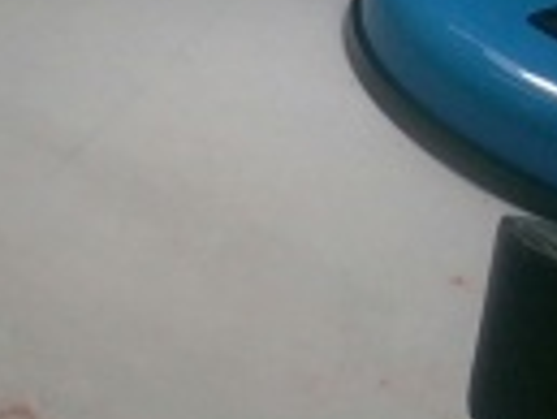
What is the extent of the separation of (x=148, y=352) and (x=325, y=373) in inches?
1.26

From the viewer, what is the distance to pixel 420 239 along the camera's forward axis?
0.688ft

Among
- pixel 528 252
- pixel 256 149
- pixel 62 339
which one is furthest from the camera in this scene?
pixel 256 149

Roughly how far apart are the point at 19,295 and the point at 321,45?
126 mm

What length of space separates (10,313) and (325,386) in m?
0.058

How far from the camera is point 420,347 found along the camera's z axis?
185 millimetres

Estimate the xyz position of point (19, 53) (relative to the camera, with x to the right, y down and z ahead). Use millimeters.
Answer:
(-65, -40, 231)

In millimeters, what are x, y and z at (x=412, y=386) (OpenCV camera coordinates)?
(23, 32, 177)

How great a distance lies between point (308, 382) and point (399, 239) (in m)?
0.048

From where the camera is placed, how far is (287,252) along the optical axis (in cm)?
19.7

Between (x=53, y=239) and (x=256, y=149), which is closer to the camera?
(x=53, y=239)

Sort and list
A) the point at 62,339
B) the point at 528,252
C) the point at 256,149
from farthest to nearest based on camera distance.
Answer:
the point at 256,149, the point at 62,339, the point at 528,252

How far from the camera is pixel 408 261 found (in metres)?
0.203

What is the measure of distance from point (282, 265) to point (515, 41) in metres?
0.083

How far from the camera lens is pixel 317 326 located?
0.183m

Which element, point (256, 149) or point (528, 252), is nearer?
point (528, 252)

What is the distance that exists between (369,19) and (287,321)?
0.104 meters

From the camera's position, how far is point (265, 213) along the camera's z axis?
0.205 m

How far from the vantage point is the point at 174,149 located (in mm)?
215

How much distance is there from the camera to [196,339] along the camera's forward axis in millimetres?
173

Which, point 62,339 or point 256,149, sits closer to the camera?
point 62,339

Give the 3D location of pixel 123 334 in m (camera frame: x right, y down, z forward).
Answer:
(-0.028, 0.023, 0.169)

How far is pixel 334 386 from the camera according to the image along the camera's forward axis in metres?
0.172
